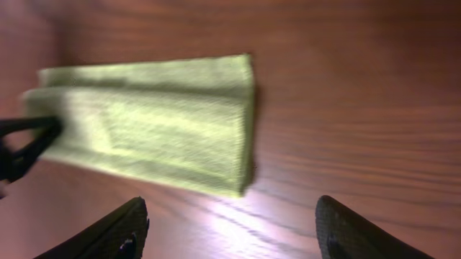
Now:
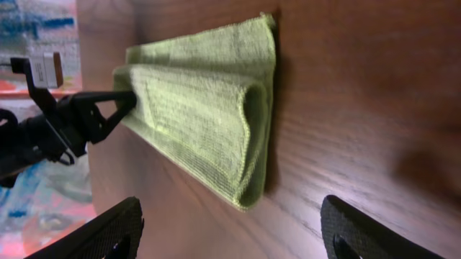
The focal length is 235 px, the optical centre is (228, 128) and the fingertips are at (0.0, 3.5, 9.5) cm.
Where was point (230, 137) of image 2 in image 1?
[221, 145]
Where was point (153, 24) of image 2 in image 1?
[89, 46]
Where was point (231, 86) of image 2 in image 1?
[232, 105]
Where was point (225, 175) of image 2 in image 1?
[220, 176]
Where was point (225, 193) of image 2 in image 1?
[222, 191]
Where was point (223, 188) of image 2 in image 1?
[221, 187]
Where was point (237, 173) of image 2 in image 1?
[234, 172]
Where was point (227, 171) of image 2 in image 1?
[223, 173]
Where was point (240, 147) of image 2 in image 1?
[234, 151]
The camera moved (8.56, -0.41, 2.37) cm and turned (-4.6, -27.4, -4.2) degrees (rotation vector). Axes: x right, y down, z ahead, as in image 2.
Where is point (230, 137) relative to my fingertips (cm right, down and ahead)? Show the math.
Same point in image 1: (221, 145)
Lens distortion: small
Corrected for the turn = (221, 145) rotated by (4.6, 27.4, 4.2) degrees = (340, 130)
Shift in x = 340 - 230 = 110 px
Pixels from centre = 340 - 228 = 112 px
Depth = (focal length * move right - pixels from centre * move ahead) / shift = (235 * 8.56 - 112 * 2.37) / 110 = (2011.6 - 265.44) / 110 = 1746.16 / 110 = 15.9 cm
Right of the camera = (x - centre x) * depth / focal length = (230 - 228) * 15.9 / 235 = 0.1 cm
Down from the camera = (y - centre y) * depth / focal length = (137 - 128) * 15.9 / 235 = 0.6 cm
Offset = (right, down, depth) - fingertips = (0.1, 0.6, 15.9) - (0.0, 3.5, 9.5) = (0.1, -2.9, 6.4) cm
Would the fingertips close on that exact spot? no
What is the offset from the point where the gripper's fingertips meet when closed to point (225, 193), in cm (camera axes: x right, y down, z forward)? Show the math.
Same point in image 1: (222, 191)
Lens distortion: small
Corrected for the turn = (222, 191) rotated by (4.6, 27.4, 4.2) degrees = (337, 180)
Shift in x = 337 - 225 = 112 px
Pixels from centre = 337 - 228 = 109 px
Depth = (focal length * move right - pixels from centre * move ahead) / shift = (235 * 8.56 - 109 * 2.37) / 112 = (2011.6 - 258.33) / 112 = 1753.27 / 112 = 15.7 cm
Right of the camera = (x - centre x) * depth / focal length = (225 - 228) * 15.7 / 235 = -0.2 cm
Down from the camera = (y - centre y) * depth / focal length = (193 - 128) * 15.7 / 235 = 4.3 cm
Offset = (right, down, depth) - fingertips = (-0.2, 4.3, 15.7) - (0.0, 3.5, 9.5) = (-0.2, 0.8, 6.2) cm
Would the fingertips close on that exact spot? no
